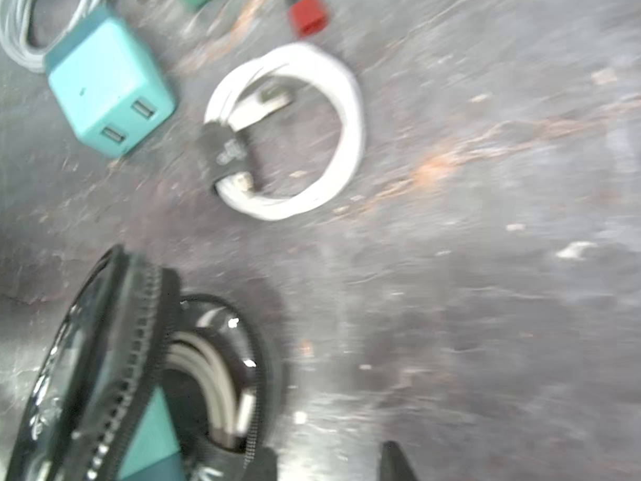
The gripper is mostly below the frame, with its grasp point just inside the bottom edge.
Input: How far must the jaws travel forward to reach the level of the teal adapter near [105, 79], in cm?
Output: About 11 cm
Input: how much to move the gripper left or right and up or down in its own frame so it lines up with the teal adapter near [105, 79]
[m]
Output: 0.09 m to the left / 0.09 m up
